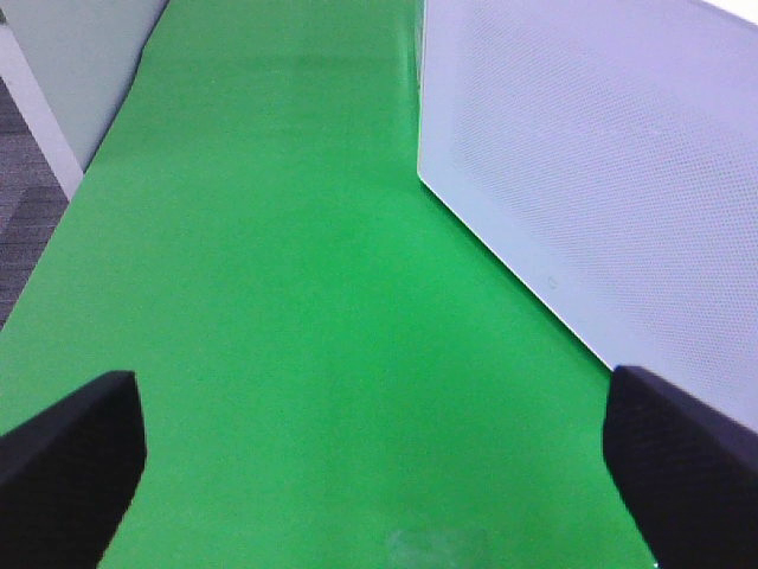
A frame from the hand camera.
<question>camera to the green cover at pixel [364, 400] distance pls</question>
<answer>About 40.8cm.</answer>
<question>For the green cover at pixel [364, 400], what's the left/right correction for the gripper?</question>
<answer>0.5cm to the left.</answer>
